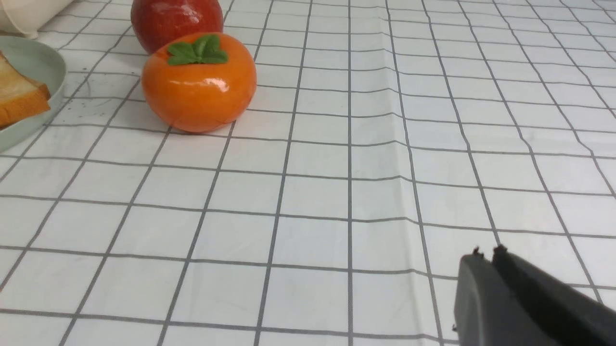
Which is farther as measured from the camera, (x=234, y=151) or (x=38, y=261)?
(x=234, y=151)

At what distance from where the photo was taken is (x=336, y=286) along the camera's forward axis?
0.808ft

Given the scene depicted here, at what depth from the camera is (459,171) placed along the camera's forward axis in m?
0.323

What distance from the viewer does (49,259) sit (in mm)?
252

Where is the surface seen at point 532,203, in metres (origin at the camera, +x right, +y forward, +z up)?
(0.148, 0.302, -0.016)

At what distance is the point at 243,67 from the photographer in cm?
32.8

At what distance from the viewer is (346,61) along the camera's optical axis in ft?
1.447

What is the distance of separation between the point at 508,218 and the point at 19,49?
1.464 ft

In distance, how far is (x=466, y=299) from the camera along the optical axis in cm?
9.7

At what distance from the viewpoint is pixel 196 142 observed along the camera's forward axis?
335 mm

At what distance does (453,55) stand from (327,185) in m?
0.243

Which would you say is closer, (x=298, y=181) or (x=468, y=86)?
(x=298, y=181)

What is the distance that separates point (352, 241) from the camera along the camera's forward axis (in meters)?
0.271

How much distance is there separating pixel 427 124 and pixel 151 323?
256 mm

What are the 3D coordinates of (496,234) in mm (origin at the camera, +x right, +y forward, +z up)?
(115, 280, -34)

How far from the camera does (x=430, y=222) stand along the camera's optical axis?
284 mm

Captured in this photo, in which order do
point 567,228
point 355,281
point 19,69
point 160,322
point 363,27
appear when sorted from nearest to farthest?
point 160,322
point 355,281
point 567,228
point 19,69
point 363,27

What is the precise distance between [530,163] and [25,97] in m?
0.371

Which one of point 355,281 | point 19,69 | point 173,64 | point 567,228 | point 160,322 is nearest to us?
point 160,322

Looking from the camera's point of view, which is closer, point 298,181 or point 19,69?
point 298,181

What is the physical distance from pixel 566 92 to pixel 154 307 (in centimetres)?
39.4

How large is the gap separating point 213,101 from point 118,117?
0.096 metres

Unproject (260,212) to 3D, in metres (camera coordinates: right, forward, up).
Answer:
(-0.037, 0.285, -0.021)
